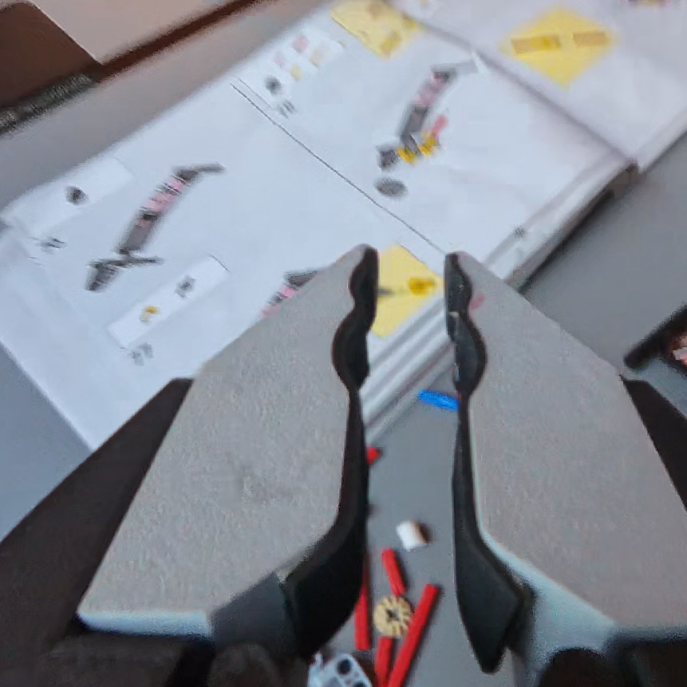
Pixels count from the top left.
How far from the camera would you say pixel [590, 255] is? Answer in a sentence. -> From the lens, pixel [590, 255] is about 28.7 cm away.
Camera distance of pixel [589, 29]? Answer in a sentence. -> The z-distance from the camera to pixel [589, 29] is 36.1 cm.
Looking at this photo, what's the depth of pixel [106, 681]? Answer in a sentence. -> Along the camera's viewing axis, pixel [106, 681] is 6.3 cm out.
